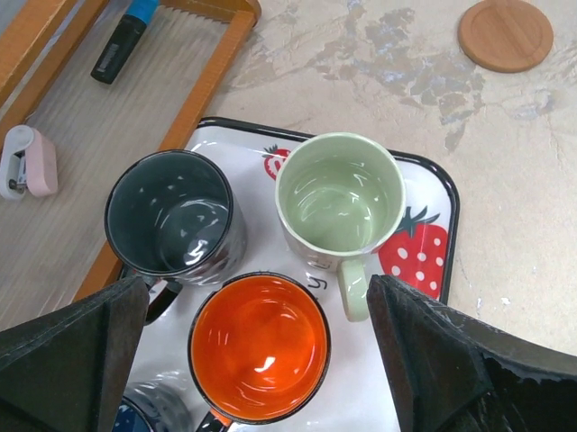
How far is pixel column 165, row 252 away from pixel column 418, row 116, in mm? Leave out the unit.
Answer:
268
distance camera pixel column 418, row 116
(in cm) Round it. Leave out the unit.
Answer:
38
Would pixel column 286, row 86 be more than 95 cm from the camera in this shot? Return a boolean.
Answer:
False
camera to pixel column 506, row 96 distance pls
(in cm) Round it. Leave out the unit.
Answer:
38
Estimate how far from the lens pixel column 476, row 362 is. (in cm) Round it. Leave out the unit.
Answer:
7
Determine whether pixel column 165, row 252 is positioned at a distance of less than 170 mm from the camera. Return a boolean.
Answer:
False
